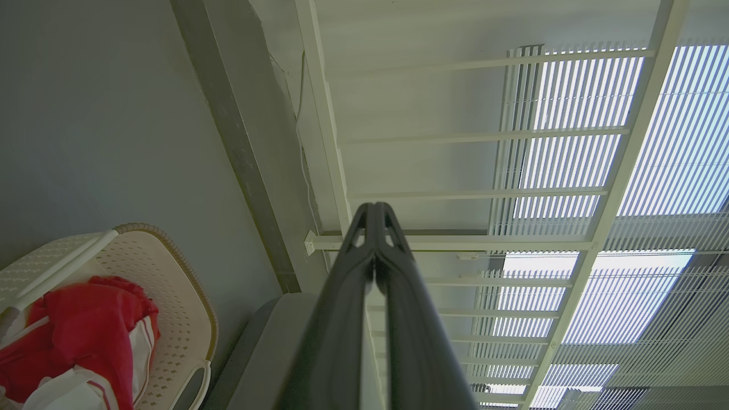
Input: Compute the depth of pixel 522,248 in camera coordinates.
A: 443 mm B: 950 mm
Output: B: 950 mm
Input: Compute the depth of pixel 470,145 in camera coordinates.
A: 1846 mm B: 1017 mm
Output: B: 1017 mm
Input: Compute the depth of pixel 163,228 in camera coordinates.
A: 257 mm B: 532 mm
Output: B: 532 mm
Input: Compute the depth of pixel 593,319 in camera coordinates.
A: 2327 mm B: 1255 mm C: 677 mm D: 4315 mm
Output: B: 1255 mm
Input: Compute the depth of pixel 56,315 in camera coordinates.
A: 155 mm B: 36 mm C: 74 mm D: 323 mm
Output: D: 323 mm
Input: Compute the depth of pixel 86,365 in camera coordinates.
A: 324 mm B: 215 mm
Output: A: 324 mm
Input: Give the 3D distance separating pixel 522,248 and pixel 163,228.
A: 652 mm B: 1034 mm
Output: B: 1034 mm
Input: Along the viewing direction, how far away is pixel 136,285?
A: 424 mm B: 297 mm
Output: A: 424 mm
